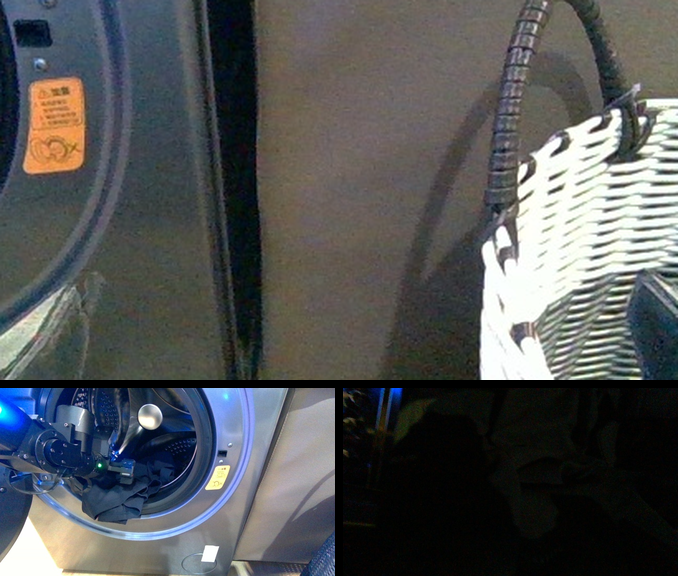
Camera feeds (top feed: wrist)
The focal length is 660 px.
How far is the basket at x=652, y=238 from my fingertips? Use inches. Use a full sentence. Right now, the basket at x=652, y=238 is 14.9 in from the gripper tips.
